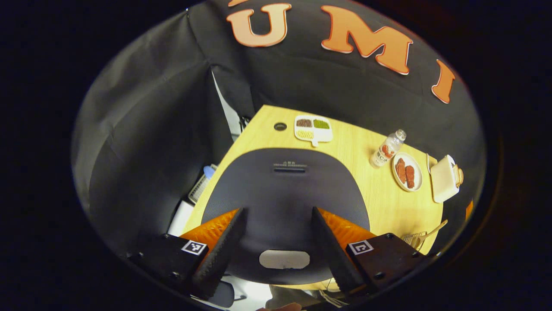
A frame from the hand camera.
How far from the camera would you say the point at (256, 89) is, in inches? Roughly 30.0 inches from the viewpoint.
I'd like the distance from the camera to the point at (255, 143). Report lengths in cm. Roughly 56.8 centimetres from the viewpoint.
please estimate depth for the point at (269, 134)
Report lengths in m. It's about 0.597 metres away.
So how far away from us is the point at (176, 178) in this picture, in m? Maybe 0.749 metres.
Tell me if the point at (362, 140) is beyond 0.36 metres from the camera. yes
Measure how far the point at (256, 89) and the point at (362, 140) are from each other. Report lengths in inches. My estimate is 27.1 inches.
